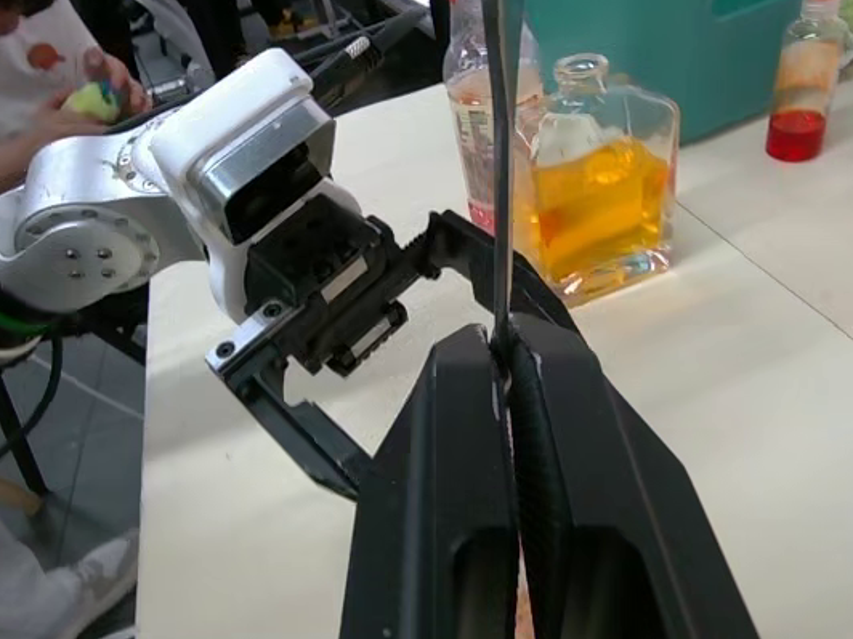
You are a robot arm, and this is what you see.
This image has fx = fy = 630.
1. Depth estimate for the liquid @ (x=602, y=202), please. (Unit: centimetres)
35.9 cm
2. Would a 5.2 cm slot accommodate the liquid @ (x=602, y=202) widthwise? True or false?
False
